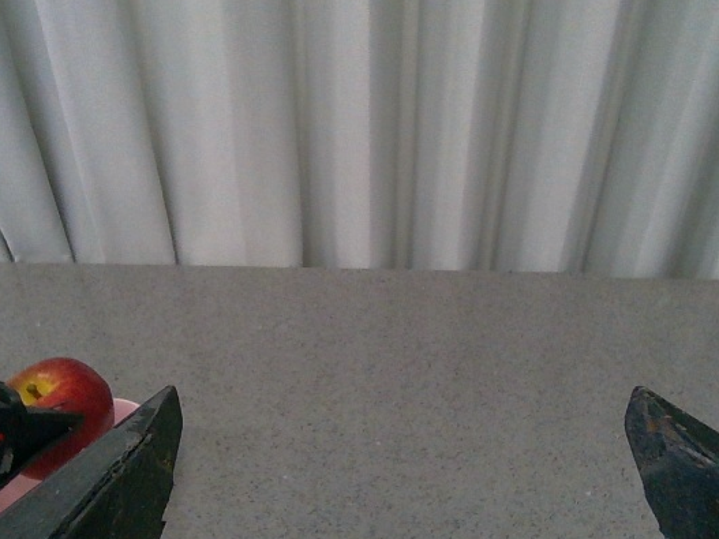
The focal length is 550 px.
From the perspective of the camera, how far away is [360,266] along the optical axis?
0.740 metres

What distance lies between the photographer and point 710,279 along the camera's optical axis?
73.1 centimetres

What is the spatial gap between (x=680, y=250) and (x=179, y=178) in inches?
26.55

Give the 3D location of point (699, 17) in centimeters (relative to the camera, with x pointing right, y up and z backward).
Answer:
(36.2, 26.9, -58.6)

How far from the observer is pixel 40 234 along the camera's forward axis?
0.711 meters

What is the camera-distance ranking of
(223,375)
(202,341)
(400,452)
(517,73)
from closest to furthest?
(400,452) < (223,375) < (202,341) < (517,73)

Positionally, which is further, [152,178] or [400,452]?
[152,178]

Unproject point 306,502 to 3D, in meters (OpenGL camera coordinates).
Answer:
(-0.041, -0.178, -0.410)

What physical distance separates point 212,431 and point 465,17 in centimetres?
49.9

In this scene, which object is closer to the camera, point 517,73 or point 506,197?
point 517,73

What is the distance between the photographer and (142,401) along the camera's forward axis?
50.7cm

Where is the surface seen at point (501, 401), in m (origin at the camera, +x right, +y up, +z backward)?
(0.133, -0.124, -0.510)

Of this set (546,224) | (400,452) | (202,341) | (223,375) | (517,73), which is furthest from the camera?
(546,224)

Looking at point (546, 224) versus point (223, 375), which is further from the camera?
point (546, 224)

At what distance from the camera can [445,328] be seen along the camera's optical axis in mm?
615

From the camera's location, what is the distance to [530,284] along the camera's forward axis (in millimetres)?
705

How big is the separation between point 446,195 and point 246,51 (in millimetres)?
295

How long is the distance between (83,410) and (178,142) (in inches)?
15.25

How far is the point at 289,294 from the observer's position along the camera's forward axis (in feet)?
2.214

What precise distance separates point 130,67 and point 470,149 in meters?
0.403

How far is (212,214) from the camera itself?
2.298 feet

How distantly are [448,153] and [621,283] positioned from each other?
0.282 metres

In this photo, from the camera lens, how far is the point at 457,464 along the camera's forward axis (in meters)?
0.445
